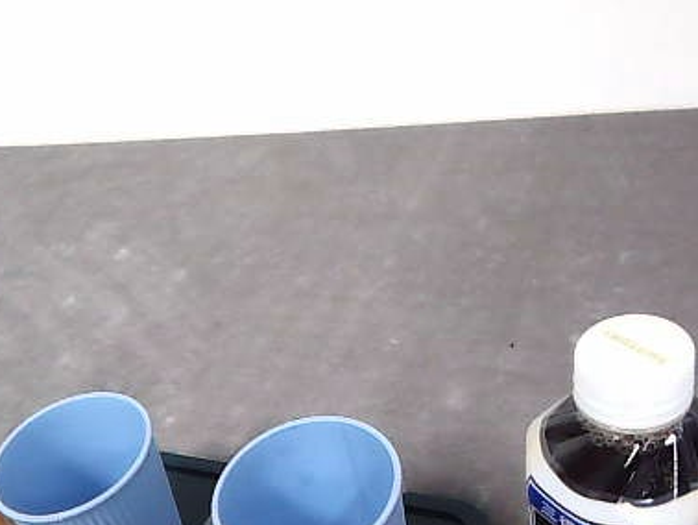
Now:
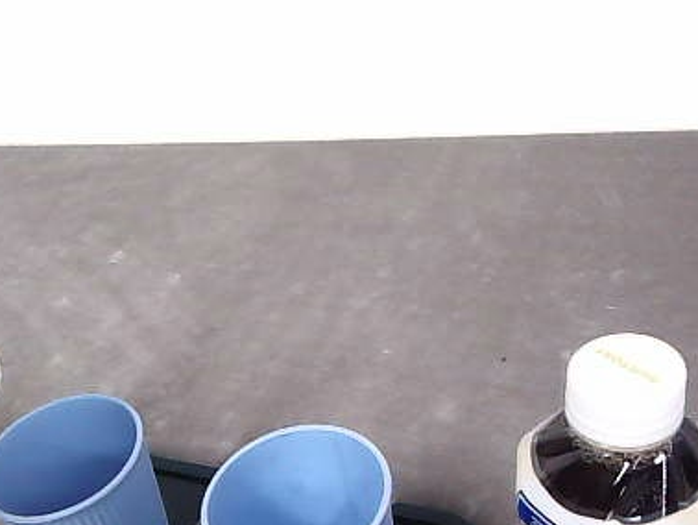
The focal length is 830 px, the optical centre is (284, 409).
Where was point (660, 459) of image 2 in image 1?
[670, 440]
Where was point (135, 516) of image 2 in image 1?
[146, 513]
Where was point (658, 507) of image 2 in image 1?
[669, 489]
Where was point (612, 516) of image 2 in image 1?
[623, 499]
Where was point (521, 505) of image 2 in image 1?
[532, 491]
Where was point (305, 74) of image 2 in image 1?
[305, 65]
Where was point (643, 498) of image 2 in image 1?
[654, 480]
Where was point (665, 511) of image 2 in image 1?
[677, 492]
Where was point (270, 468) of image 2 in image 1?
[280, 461]
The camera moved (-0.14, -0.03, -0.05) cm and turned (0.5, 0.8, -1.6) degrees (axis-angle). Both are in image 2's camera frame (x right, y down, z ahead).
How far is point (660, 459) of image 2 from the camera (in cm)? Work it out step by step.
Match in image 1: (670, 440)
Lens distortion: small
Corrected for the turn = (670, 440) rotated by (-0.5, -0.8, 1.6) degrees = (655, 458)
Shift in x = 655 - 660 = -5 px, too small to triangulate
Depth by eye ≈ 23.4 cm
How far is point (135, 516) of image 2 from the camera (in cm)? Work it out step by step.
Match in image 1: (146, 513)
Lens distortion: small
Corrected for the turn = (146, 513) rotated by (-0.5, -0.8, 1.6) degrees = (131, 517)
Shift in x = 131 - 135 = -4 px, too small to triangulate
Depth by eye ≈ 40.4 cm
